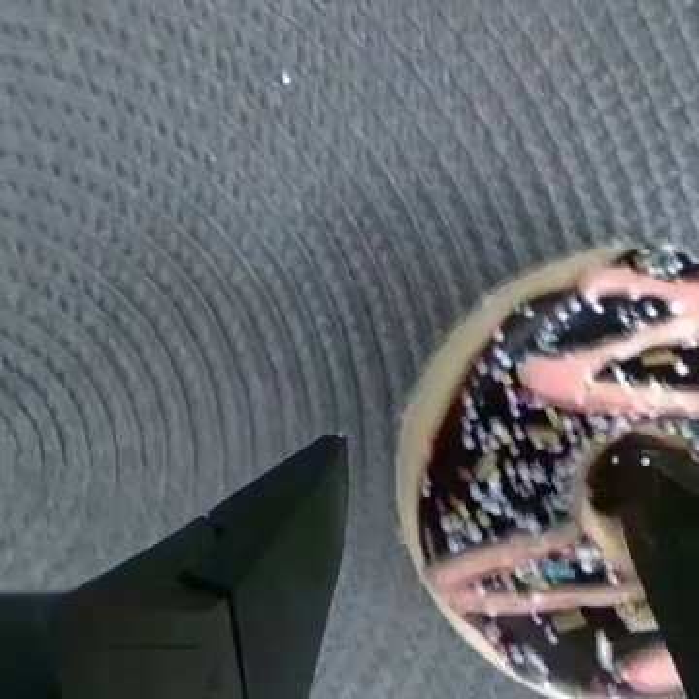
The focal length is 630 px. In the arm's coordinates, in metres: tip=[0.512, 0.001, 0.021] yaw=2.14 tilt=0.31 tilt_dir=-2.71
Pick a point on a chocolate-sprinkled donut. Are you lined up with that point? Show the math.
Chocolate-sprinkled donut: at (682, 369)
Spot straight below the gripper: (491, 460)
Offset right in the image ≈ 0.028 m
Offset up in the image ≈ 0.016 m
Image right, in the arm's axes = (cos(yaw), sin(yaw)) = (cos(2.14), sin(2.14)) = (-0.539, 0.842)
Image up, in the arm's axes = (-sin(yaw), cos(yaw)) = (-0.842, -0.539)
Move = offset right · image right + offset up · image up = 0.028 · (-0.539, 0.842) + 0.016 · (-0.842, -0.539) = (-0.029, 0.015) m
Goal = tip + move = (0.512, 0.001) + (-0.029, 0.015) = (0.483, 0.016) m
Length of the move = √((-0.029)² + 0.015²) = 0.033 m
Lined up (within 0.02 m)? 0.033 ≥ 0.02, so no
